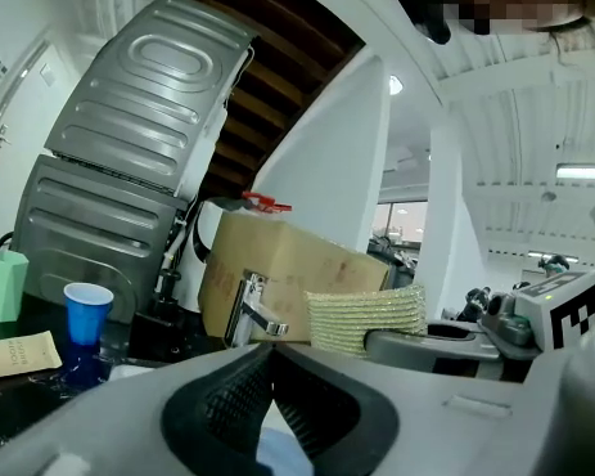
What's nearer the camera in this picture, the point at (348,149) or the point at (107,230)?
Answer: The point at (107,230)
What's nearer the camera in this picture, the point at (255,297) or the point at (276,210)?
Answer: The point at (255,297)
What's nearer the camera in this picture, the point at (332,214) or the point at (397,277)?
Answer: The point at (332,214)
